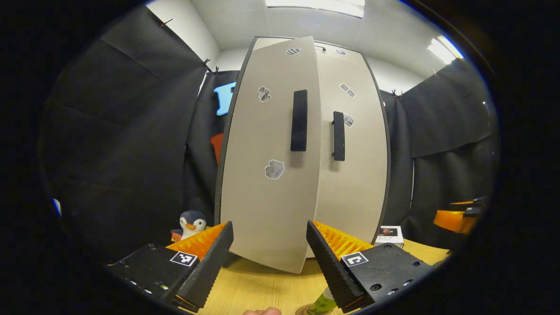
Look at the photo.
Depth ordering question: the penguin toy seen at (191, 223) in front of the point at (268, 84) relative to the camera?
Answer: No.
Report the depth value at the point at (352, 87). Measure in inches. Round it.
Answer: It's 18 inches away.
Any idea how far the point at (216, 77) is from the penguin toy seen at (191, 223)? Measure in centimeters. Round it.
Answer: The distance is about 119 centimeters.
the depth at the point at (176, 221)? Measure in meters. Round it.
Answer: Maybe 0.71 meters.
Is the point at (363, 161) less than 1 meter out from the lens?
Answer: Yes.
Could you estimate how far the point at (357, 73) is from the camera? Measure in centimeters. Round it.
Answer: 46 centimeters, roughly.
